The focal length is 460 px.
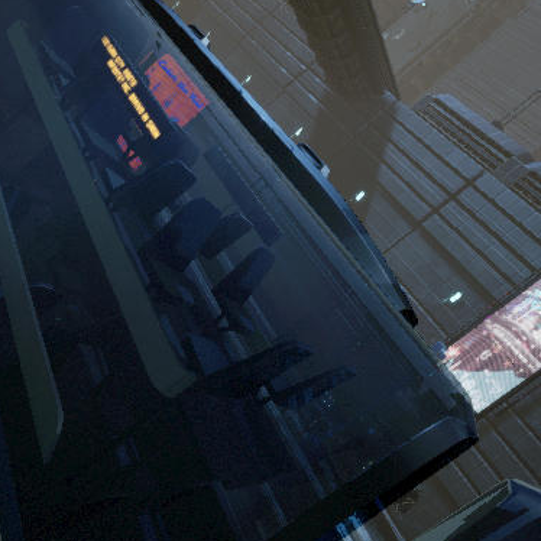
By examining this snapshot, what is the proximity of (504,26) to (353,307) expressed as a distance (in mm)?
27683

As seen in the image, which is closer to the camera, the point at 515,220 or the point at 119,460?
the point at 119,460

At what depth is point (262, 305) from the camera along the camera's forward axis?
23029 mm

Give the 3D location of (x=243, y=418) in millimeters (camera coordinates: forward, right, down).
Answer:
(4377, -252, 1370)

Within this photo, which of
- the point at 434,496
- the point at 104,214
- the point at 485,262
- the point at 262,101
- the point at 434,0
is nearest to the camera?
the point at 104,214

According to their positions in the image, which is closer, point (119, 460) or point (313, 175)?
point (313, 175)

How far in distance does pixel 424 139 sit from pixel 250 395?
66.4 feet

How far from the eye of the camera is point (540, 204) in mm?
19478

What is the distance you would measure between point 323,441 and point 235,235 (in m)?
11.1

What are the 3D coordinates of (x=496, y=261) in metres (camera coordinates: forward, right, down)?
(18.85, 9.14, -0.42)

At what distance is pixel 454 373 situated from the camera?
1825 cm

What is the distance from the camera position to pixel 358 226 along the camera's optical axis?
3.83 meters

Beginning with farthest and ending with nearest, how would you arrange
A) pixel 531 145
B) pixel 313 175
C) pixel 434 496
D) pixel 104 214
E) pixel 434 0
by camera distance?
pixel 434 0 → pixel 531 145 → pixel 434 496 → pixel 313 175 → pixel 104 214

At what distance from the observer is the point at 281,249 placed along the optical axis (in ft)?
76.5

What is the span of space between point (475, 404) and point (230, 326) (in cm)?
1600

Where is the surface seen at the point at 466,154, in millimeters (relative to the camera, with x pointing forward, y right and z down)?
(21238, 9021, -5403)

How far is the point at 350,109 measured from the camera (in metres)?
24.3

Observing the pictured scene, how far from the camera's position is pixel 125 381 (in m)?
5.39

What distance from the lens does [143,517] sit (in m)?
5.14

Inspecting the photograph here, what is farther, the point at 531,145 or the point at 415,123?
the point at 531,145

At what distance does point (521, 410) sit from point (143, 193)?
57.0 ft

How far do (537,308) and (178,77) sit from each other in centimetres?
2582

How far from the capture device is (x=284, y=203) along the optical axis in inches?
954
